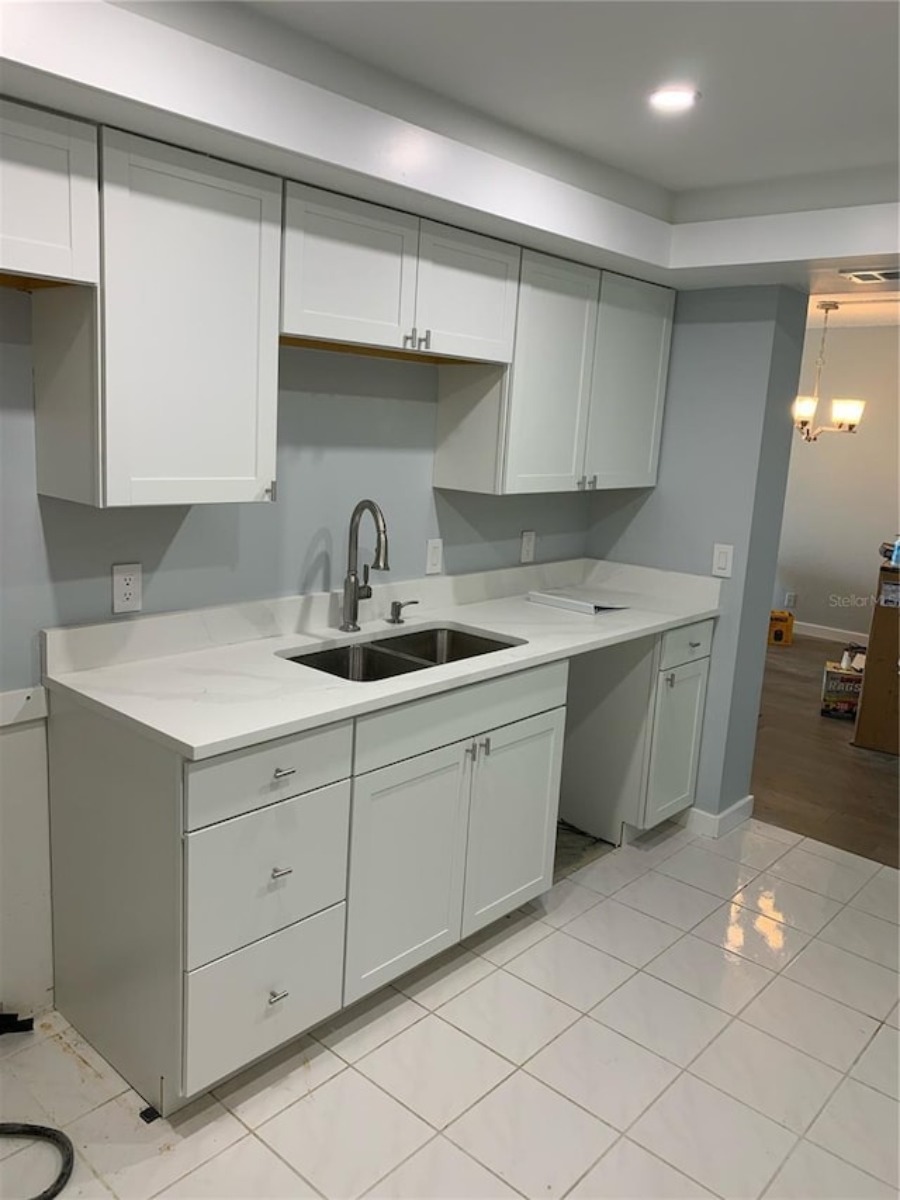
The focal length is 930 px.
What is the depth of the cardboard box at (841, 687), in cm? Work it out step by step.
Edges: (837, 662), (828, 717)
True span ≈ 31.6 cm
Span in pixels = √((837 − 828)² + (717 − 662)²) = 56 px
Depth = focal length × true span ÷ span in pixels = 930 × 31.6 ÷ 56 = 524.8 cm
